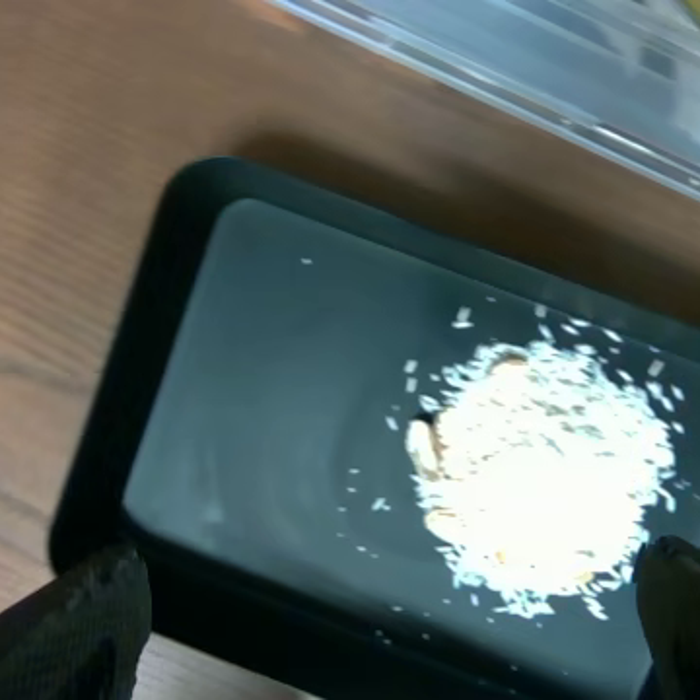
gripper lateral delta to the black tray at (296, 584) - Left: 0.04 meters.
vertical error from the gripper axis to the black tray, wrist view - Down: 0.15 meters.
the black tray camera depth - 0.29 meters.
